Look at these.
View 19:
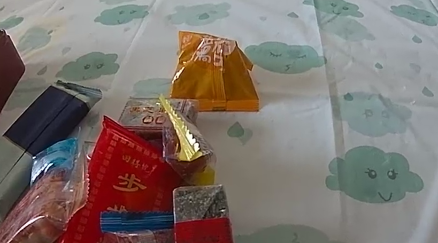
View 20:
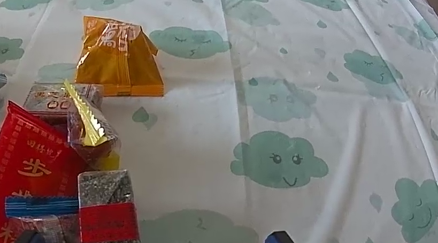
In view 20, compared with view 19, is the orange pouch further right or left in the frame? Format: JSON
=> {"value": "left"}
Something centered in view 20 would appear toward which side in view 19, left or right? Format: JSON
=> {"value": "right"}
